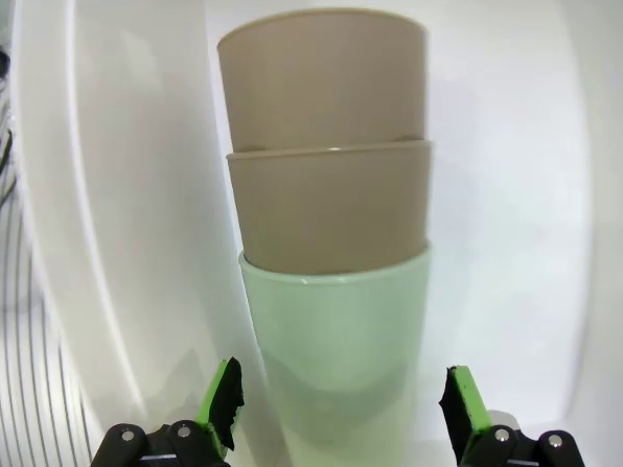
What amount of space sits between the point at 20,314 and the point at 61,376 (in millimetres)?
122

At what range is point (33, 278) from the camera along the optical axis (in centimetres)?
45.2

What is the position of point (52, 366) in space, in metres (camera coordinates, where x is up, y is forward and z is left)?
(-0.181, 0.415, 0.363)

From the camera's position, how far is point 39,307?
1.440 feet

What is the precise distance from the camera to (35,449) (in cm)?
37.8

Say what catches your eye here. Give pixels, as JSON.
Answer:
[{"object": "white basket wall", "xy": [119, 197]}]

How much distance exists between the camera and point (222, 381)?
4.46 inches

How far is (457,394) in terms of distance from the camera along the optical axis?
0.10m

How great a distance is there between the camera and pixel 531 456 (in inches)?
2.84

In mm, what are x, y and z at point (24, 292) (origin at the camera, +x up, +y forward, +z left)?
(-83, 446, 433)

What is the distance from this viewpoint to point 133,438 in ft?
0.26

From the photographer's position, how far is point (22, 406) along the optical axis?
39.7 centimetres
